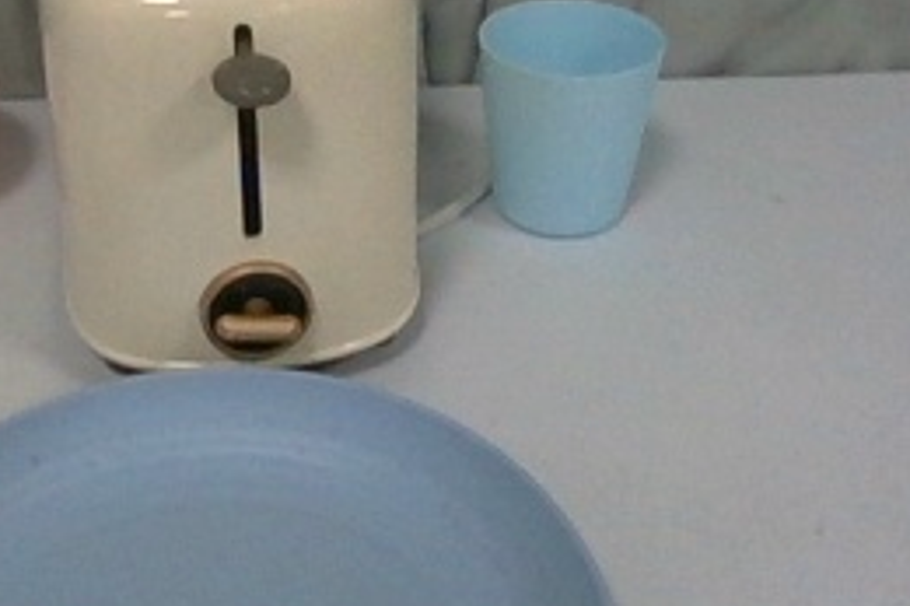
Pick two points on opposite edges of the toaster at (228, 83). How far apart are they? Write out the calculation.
Physical span ≈ 12.6 cm
Edge pixels: (46, 90), (417, 76)
Span in the image = √((417 − 46)² + (90 − 76)²) = 371 px
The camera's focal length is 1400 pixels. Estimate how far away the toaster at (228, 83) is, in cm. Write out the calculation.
Distance from the camera = focal length × physical span / span in the image = 1400 × 12.6 / 371 = 47.5 cm
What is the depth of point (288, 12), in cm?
44.2
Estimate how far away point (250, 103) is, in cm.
43.2
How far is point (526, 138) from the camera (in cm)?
57.1
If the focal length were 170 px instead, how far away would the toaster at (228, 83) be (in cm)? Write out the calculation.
Distance from the camera = focal length × physical span / span in the image = 170 × 12.6 / 371 = 5.8 cm
